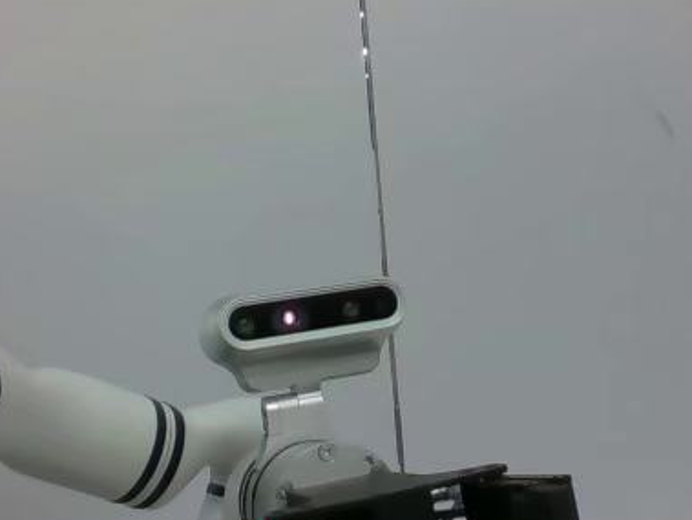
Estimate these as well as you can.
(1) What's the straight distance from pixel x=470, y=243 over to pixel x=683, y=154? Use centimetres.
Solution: 19.0 centimetres.
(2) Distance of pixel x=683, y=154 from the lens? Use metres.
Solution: 0.905 metres.
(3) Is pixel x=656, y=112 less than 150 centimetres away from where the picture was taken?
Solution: Yes.
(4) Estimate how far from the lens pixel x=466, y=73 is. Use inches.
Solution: 34.9 inches.
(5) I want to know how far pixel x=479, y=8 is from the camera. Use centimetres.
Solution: 88.8 centimetres.
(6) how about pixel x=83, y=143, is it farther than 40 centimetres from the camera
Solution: Yes.
